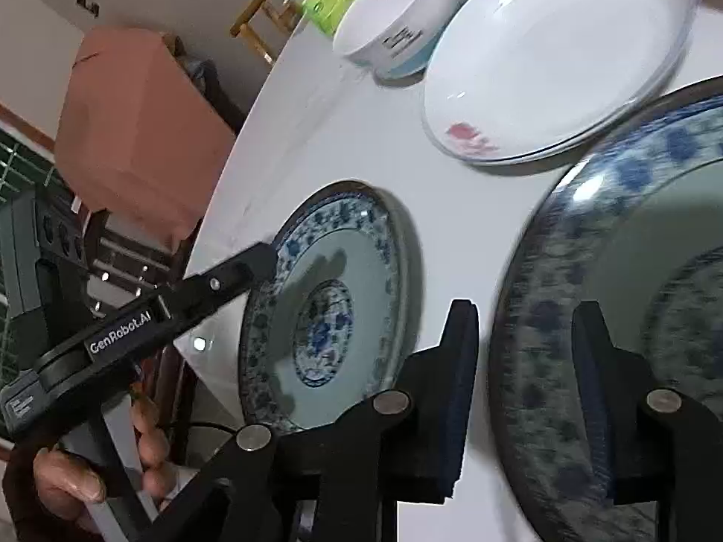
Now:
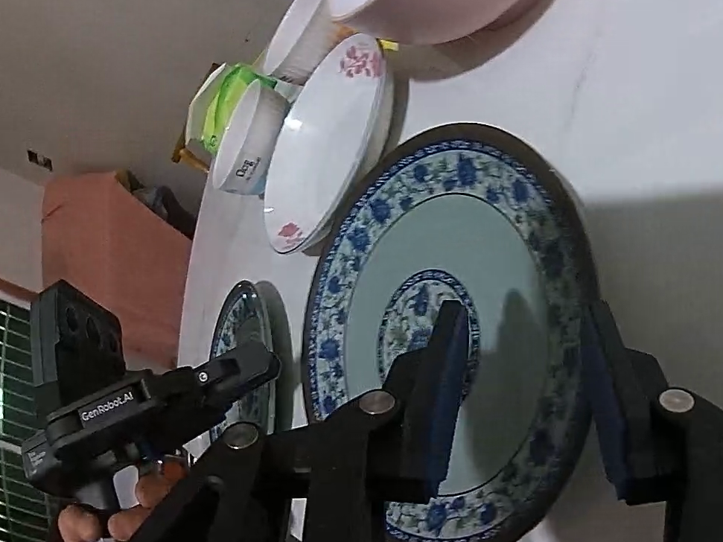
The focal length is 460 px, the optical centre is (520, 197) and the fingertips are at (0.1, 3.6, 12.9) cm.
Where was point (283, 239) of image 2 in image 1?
[456, 141]
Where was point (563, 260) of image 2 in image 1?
out of view
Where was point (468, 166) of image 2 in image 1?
out of view
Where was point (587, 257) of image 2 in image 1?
out of view
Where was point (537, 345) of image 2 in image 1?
out of view
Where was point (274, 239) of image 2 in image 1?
[442, 137]
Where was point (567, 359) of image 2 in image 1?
out of view
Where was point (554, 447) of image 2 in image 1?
out of view
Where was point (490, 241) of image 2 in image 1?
out of view
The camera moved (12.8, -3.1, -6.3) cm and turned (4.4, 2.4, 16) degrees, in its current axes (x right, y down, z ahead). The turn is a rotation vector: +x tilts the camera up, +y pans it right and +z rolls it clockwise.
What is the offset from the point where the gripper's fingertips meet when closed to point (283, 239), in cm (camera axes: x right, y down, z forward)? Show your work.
Match in image 1: (456, 141)
Lens distortion: too large to triangulate
Depth by eye ≈ 30.9 cm
Right of the camera ≈ -17.6 cm
Down from the camera ≈ 3.1 cm
From the fingertips = (right, down, depth) - fingertips = (-17.6, 3.1, 30.9) - (0.1, 3.6, 12.9) = (-17.7, -0.5, 18.0) cm
Between the fingers? no
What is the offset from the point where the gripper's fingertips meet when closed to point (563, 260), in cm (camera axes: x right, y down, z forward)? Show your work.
Match in image 1: out of view, so can't triangulate
Depth by eye ≈ 15.5 cm
Right of the camera = (x - centre x) × depth / focal length = (563 - 520) × 15.5 / 460 = 1.4 cm
Down from the camera = (y - centre y) × depth / focal length = (260 - 197) × 15.5 / 460 = 2.1 cm
From the fingertips = (right, down, depth) - fingertips = (1.4, 2.1, 15.5) - (0.1, 3.6, 12.9) = (1.3, -1.5, 2.6) cm
Between the fingers? no
